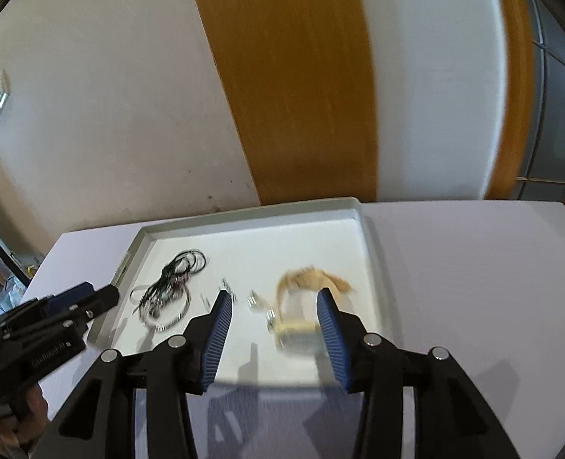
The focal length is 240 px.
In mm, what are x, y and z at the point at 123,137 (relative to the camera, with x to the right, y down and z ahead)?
(-243, -145, 285)

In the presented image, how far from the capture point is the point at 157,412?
0.042m

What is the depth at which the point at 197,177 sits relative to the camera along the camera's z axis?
0.333 metres

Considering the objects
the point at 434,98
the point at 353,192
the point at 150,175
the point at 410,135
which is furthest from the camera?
the point at 150,175

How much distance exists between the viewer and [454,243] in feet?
0.695

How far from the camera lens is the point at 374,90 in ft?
0.686

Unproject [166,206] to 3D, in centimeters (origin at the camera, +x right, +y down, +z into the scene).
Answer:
(-20.2, -4.2, 37.9)

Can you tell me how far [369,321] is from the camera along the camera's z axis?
17.8 cm

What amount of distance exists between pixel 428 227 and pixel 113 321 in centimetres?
39.2

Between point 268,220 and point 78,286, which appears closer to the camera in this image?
point 78,286

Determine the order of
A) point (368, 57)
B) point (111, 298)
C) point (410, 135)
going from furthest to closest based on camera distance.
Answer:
point (410, 135), point (368, 57), point (111, 298)

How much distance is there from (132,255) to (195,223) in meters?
0.103

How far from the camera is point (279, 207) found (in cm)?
27.3

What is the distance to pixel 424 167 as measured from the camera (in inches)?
10.74

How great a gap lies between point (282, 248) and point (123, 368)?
20.9 centimetres

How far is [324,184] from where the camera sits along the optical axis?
0.300 metres

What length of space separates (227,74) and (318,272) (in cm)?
22.4

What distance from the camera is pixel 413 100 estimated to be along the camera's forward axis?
21.5cm

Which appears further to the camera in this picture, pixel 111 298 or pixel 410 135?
pixel 410 135

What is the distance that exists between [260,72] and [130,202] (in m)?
0.333

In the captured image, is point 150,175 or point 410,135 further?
point 150,175

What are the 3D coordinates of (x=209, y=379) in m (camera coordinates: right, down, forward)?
(-0.026, 0.053, 0.068)

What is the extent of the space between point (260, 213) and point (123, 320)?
0.703 ft
